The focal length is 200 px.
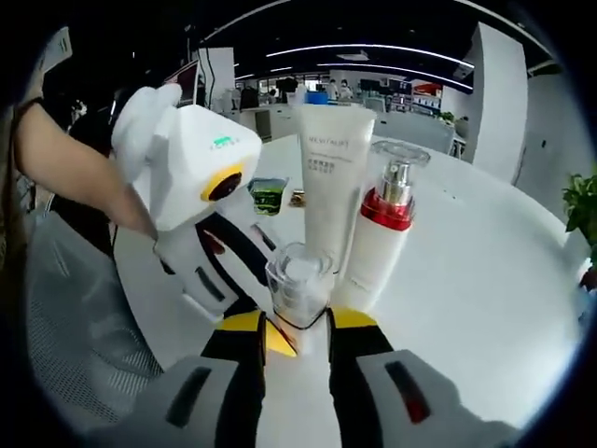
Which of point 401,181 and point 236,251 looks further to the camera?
point 236,251

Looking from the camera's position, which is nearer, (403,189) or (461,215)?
(403,189)

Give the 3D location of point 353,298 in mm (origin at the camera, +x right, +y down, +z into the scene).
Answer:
(54, 72, 174)

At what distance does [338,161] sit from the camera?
13.4 centimetres

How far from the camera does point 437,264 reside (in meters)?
0.23

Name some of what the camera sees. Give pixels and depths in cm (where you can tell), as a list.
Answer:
- red-collared pump bottle (382,233): 12.2 cm
- white desk (485,281)
- white tube (331,177): 14.2 cm

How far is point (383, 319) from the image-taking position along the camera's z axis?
17.7cm

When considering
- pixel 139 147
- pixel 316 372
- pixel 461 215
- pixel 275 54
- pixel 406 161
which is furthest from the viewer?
pixel 275 54

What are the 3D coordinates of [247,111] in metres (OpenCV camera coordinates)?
(-0.884, -1.991, 3.028)

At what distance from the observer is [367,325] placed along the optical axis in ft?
0.28

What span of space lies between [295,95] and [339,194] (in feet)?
9.64

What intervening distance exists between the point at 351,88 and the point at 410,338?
566.7 cm

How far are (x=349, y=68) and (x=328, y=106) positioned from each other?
5840 millimetres

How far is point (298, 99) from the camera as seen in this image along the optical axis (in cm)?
245.0

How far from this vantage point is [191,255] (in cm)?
11.2

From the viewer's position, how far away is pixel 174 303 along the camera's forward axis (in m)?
0.19

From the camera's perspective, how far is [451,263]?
8.87 inches

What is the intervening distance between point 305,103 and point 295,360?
9.765 feet
